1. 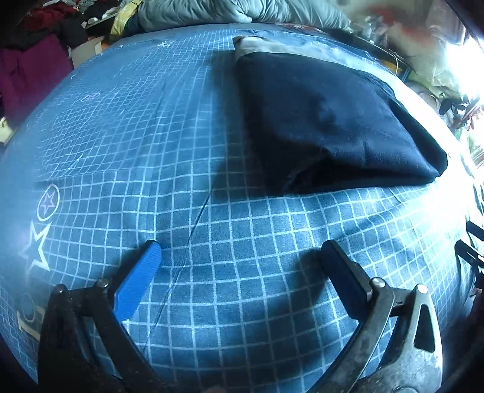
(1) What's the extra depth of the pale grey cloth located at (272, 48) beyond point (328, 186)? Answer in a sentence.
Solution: The distance from the camera to the pale grey cloth located at (272, 48) exceeds that to point (328, 186) by 10.2 cm.
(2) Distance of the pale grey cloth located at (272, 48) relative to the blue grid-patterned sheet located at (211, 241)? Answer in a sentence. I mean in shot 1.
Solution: A straight line from the blue grid-patterned sheet located at (211, 241) to the pale grey cloth located at (272, 48) would be 29.9 cm long.
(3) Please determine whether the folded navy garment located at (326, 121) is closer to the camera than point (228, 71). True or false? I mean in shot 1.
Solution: True.
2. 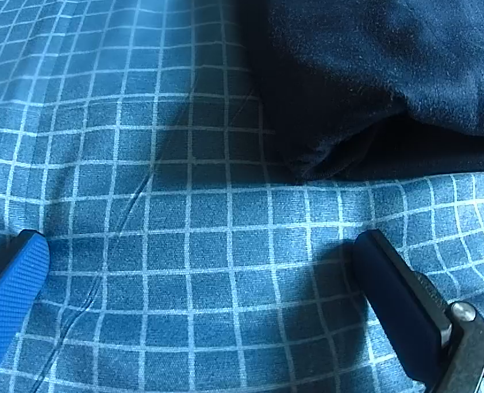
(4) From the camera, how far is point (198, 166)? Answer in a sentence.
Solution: Point (198, 166) sits 11.4 cm from the camera.
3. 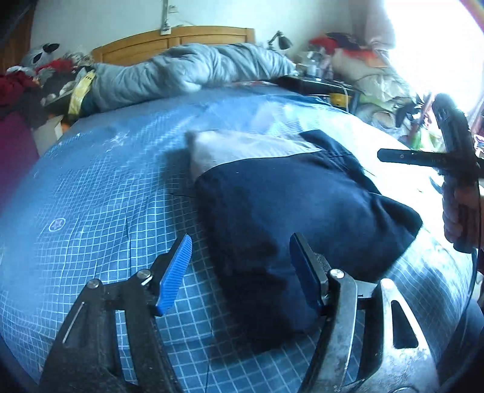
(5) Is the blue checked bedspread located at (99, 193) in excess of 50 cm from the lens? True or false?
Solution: False.
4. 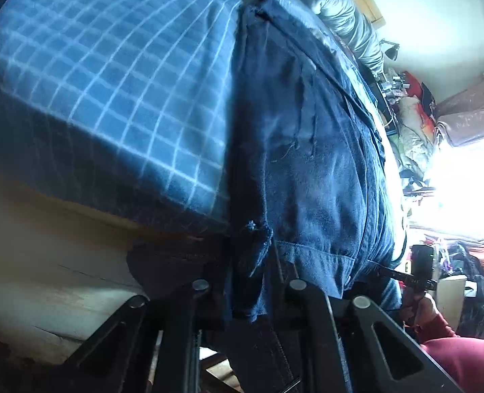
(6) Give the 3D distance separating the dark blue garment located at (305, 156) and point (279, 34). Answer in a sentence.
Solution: The estimated distance from point (279, 34) to the dark blue garment located at (305, 156) is 23.7 cm.
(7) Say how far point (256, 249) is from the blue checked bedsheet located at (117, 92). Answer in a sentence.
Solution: distance from point (256, 249) to the blue checked bedsheet located at (117, 92) is roughly 11.9 cm
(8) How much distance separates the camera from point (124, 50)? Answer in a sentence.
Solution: The camera sees point (124, 50) at a depth of 8.8 cm.
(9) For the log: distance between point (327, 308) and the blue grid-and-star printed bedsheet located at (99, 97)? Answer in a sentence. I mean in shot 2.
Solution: Point (327, 308) and the blue grid-and-star printed bedsheet located at (99, 97) sit about 10.9 cm from each other.
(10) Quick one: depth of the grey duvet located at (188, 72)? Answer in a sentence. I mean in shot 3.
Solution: The grey duvet located at (188, 72) is at a depth of 84.0 cm.
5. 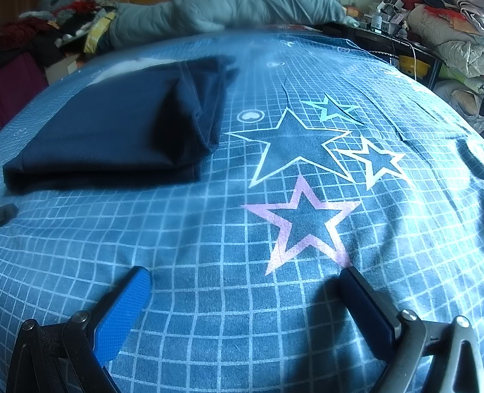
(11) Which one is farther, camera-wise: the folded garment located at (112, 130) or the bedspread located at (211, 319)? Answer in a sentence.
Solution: Of the two, the folded garment located at (112, 130) and the bedspread located at (211, 319), the farther is the folded garment.
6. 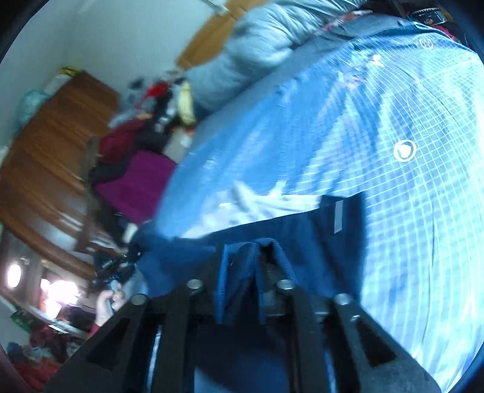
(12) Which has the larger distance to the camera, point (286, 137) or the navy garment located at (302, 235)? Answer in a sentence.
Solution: Between point (286, 137) and the navy garment located at (302, 235), the greater distance from the camera belongs to point (286, 137).
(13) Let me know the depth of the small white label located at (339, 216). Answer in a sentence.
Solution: The depth of the small white label located at (339, 216) is 22.0 cm.
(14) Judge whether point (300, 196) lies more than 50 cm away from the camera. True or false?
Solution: False.
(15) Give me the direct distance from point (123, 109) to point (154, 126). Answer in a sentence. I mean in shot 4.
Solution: The distance from point (123, 109) to point (154, 126) is 2.2 cm.
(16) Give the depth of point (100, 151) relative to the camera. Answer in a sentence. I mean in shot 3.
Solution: Point (100, 151) is at a depth of 39.4 cm.
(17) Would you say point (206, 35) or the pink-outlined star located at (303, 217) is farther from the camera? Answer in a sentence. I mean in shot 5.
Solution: Seen from the camera, of point (206, 35) and the pink-outlined star located at (303, 217) the further one is point (206, 35).
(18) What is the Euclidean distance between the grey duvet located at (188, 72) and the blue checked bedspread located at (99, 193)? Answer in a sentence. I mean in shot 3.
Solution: The blue checked bedspread located at (99, 193) lies at a distance from the grey duvet located at (188, 72) of about 88.2 cm.
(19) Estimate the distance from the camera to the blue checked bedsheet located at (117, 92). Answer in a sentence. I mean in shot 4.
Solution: The depth of the blue checked bedsheet located at (117, 92) is 8.8 cm.
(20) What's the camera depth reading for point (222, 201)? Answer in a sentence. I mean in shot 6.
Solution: Point (222, 201) is at a depth of 45.9 cm.
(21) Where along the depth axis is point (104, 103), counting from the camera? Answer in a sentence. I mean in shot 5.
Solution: Seen from the camera, point (104, 103) lies at a depth of 19.6 cm.
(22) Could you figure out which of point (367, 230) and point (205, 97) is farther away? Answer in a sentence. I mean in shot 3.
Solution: Of point (367, 230) and point (205, 97), the camera is farther from point (205, 97).
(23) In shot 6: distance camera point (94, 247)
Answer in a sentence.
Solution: Along the camera's viewing axis, point (94, 247) is 117.5 cm out.
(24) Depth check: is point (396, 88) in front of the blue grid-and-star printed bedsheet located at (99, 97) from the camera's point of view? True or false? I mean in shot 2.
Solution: True.
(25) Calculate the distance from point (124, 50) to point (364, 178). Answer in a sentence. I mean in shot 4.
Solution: A straight line from point (124, 50) to point (364, 178) would be 35.1 cm long.
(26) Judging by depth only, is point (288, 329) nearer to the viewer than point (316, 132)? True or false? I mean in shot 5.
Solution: True.
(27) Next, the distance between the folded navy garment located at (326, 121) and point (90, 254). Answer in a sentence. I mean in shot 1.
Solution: The estimated distance from point (90, 254) to the folded navy garment located at (326, 121) is 20.1 cm.
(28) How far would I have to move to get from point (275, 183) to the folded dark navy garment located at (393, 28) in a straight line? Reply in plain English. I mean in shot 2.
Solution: Straight-line distance, point (275, 183) to the folded dark navy garment located at (393, 28): 7.4 cm.
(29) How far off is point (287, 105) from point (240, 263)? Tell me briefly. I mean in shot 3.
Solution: Straight-line distance, point (240, 263) to point (287, 105): 75.5 cm.
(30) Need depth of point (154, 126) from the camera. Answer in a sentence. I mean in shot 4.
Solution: The camera sees point (154, 126) at a depth of 10.7 cm.
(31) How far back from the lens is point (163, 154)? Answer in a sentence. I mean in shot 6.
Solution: The estimated depth of point (163, 154) from the camera is 130.5 cm.
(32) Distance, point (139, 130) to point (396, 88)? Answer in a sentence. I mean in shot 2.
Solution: Point (139, 130) and point (396, 88) sit about 8.7 cm from each other.
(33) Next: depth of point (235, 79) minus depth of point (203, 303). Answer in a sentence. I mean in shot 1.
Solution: Relative to point (203, 303), point (235, 79) is further back by 13.4 cm.
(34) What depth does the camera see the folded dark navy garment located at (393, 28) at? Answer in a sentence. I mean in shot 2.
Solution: The camera's distance to the folded dark navy garment located at (393, 28) comes out to 11.2 cm.
